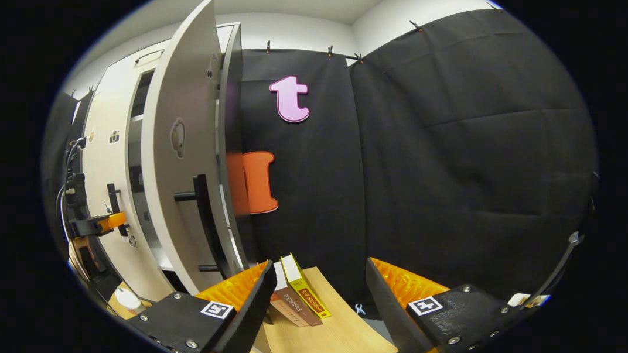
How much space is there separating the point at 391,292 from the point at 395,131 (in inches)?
17.15

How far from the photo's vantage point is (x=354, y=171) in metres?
0.509

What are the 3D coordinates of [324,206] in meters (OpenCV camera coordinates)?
(0.028, 0.090, 0.482)

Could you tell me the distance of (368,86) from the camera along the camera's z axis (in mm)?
457

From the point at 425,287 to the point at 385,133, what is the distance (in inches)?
17.48

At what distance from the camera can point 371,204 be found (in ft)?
1.680

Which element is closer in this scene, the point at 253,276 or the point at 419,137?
the point at 253,276

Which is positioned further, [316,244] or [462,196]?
[316,244]

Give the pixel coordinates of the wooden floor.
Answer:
(322, 342)

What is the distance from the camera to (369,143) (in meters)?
0.495

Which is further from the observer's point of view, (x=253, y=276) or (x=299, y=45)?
(x=299, y=45)

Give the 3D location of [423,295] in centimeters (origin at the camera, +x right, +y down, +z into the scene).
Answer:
(5.8, 7.3, 6.8)

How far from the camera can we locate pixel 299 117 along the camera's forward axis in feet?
1.425

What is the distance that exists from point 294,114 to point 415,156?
310 millimetres

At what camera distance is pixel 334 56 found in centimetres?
46.0

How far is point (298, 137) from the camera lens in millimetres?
442

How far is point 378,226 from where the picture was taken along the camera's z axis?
502 millimetres

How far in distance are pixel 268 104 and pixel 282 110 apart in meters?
0.038
